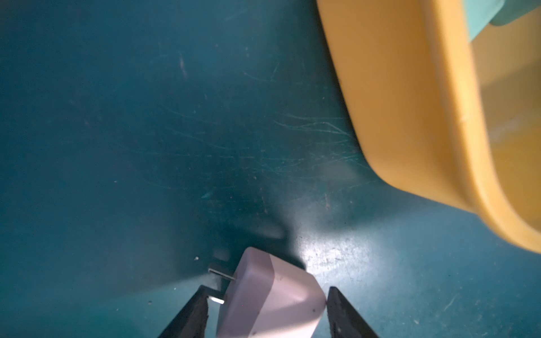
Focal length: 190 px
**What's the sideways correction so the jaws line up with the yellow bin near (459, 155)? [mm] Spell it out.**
Forty-eight millimetres to the right.

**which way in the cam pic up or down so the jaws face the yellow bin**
Up.

